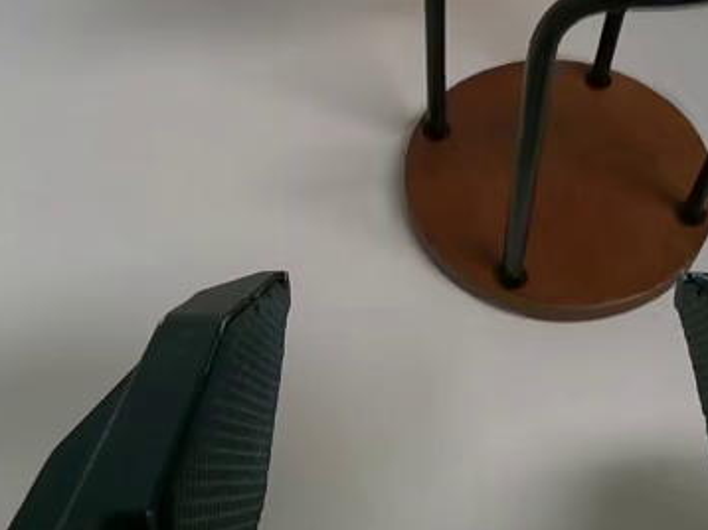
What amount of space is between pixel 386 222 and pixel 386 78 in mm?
65

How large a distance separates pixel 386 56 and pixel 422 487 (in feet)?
0.54

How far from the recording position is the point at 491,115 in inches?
10.79

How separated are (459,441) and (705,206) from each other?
0.11m

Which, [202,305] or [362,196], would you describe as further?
[362,196]

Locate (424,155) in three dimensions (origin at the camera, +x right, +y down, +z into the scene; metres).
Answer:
(0.025, -0.038, 0.268)

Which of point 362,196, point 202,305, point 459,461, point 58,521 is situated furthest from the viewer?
point 362,196

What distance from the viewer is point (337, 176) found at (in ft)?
0.91

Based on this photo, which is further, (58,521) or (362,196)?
(362,196)

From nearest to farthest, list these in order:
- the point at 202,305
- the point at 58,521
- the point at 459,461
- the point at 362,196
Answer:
the point at 58,521 → the point at 202,305 → the point at 459,461 → the point at 362,196

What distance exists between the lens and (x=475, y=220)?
0.832 ft

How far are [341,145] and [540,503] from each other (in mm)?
141

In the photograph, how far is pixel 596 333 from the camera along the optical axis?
241mm

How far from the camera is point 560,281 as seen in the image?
24.0 centimetres

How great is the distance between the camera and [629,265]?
241 millimetres

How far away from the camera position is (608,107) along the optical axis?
0.27 m

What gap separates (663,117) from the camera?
10.52 inches

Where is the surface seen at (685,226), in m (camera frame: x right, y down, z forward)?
(0.107, -0.012, 0.245)

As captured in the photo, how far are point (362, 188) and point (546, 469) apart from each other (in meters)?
0.11

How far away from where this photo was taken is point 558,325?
243mm

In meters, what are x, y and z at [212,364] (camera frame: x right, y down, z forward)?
(-0.013, 0.009, 0.074)

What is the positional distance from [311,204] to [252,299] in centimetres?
18.5
